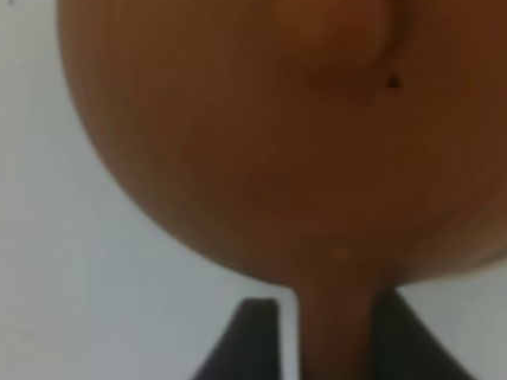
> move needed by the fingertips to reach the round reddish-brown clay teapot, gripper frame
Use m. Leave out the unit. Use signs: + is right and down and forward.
[0.007, -0.033, 0.046]
